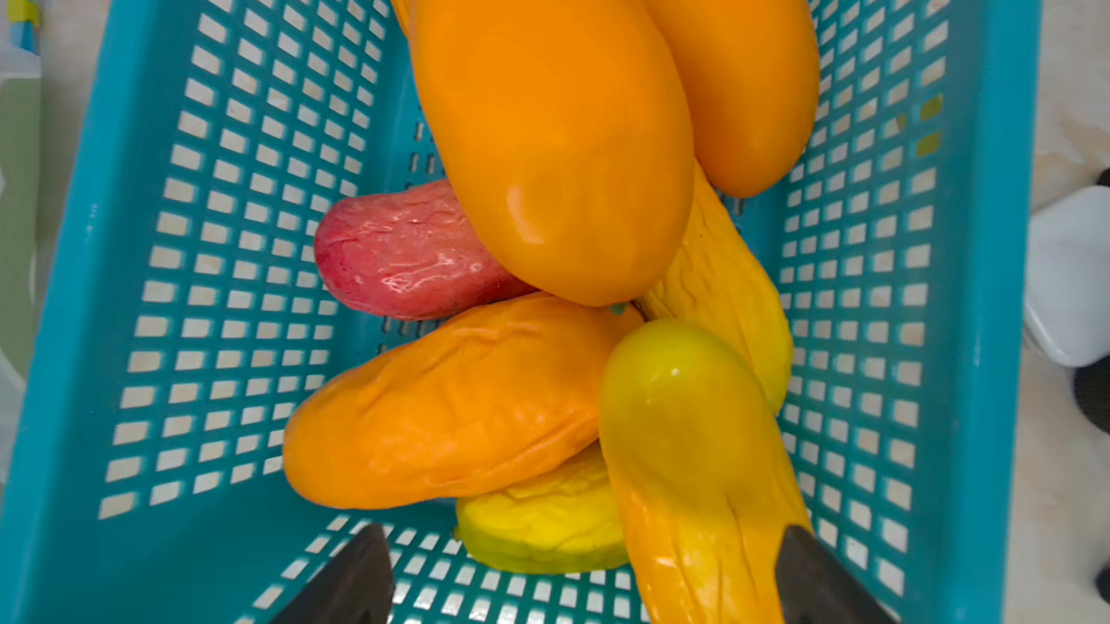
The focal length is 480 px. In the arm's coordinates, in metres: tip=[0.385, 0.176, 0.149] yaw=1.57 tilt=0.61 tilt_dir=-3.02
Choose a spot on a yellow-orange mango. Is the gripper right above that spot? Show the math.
Yellow-orange mango: pixel (699, 471)
Going straight down, the gripper lands at: (604, 502)
Error right in the picture ≈ 0.026 m
Error up in the picture ≈ 0.010 m
Picture right, in the arm's axes = (cos(yaw), sin(yaw)) = (cos(1.57), sin(1.57)) = (0.001, 1.000)
Picture up, in the arm's axes = (-sin(yaw), cos(yaw)) = (-1.000, 0.001)
Move = error right × picture right + error up × picture up = 0.026 × (0.001, 1.000) + 0.010 × (-1.000, 0.001) = (-0.010, 0.026) m
New position = tip + move = (0.385, 0.176) + (-0.010, 0.026) = (0.375, 0.202) m
Length of the move = √((-0.010)² + 0.026²) = 0.028 m
Lined up (within 0.02 m)? 0.028 ≥ 0.02, so no
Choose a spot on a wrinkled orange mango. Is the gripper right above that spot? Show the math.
Wrinkled orange mango: pixel (453, 403)
Going straight down, the gripper lands at: (604, 502)
Error right in the picture ≈ -0.050 m
Error up in the picture ≈ 0.024 m
Picture right, in the arm's axes = (cos(yaw), sin(yaw)) = (cos(1.57), sin(1.57)) = (0.001, 1.000)
Picture up, in the arm's axes = (-sin(yaw), cos(yaw)) = (-1.000, 0.001)
Move = error right × picture right + error up × picture up = -0.050 × (0.001, 1.000) + 0.024 × (-1.000, 0.001) = (-0.024, -0.050) m
New position = tip + move = (0.385, 0.176) + (-0.024, -0.050) = (0.361, 0.126) m
Length of the move = √((-0.024)² + (-0.050)²) = 0.055 m
Lined up (within 0.02 m)? 0.055 ≥ 0.02, so no
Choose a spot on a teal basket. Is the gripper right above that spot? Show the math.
Teal basket: pixel (142, 172)
Going straight down, the gripper lands at: (604, 502)
Error right in the picture ≈ -0.137 m
Error up in the picture ≈ 0.087 m
Picture right, in the arm's axes = (cos(yaw), sin(yaw)) = (cos(1.57), sin(1.57)) = (0.001, 1.000)
Picture up, in the arm's axes = (-sin(yaw), cos(yaw)) = (-1.000, 0.001)
Move = error right × picture right + error up × picture up = -0.137 × (0.001, 1.000) + 0.087 × (-1.000, 0.001) = (-0.087, -0.137) m
New position = tip + move = (0.385, 0.176) + (-0.087, -0.137) = (0.298, 0.039) m
Length of the move = √((-0.087)² + (-0.137)²) = 0.162 m
Lined up (within 0.02 m)? 0.162 ≥ 0.02, so no
